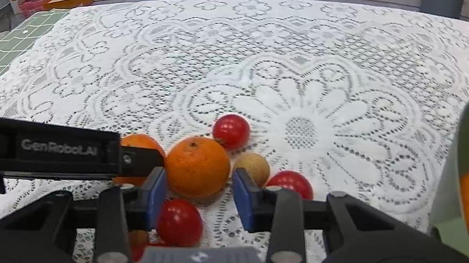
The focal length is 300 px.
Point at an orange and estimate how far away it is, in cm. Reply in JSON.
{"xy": [196, 165], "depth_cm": 19.1}
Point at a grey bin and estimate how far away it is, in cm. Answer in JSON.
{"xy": [445, 1], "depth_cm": 102.5}
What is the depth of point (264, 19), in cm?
40.7
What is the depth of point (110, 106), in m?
0.300
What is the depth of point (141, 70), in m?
0.346
